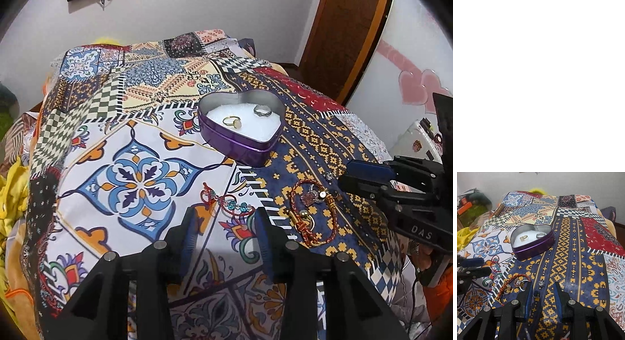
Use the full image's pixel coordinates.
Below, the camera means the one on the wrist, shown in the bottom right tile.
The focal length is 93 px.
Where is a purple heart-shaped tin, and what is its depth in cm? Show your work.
Pixel: (534, 250)
Edges: (511, 246), (553, 232)
Apparent span = √((553 − 511)² + (246 − 232)²) = 44 px
Physical span ≈ 9.2 cm
Distance from the camera = focal length × physical span / apparent span = 93 × 9.2 / 44 = 19.4 cm
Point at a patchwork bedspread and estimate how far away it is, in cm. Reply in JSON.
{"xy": [574, 253], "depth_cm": 17.5}
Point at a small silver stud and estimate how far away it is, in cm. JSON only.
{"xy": [541, 283], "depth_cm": 14.8}
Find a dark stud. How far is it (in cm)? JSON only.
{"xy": [536, 294], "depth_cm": 13.9}
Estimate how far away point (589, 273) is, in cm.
13.9
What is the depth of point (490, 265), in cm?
19.2
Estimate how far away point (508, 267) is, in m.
0.187
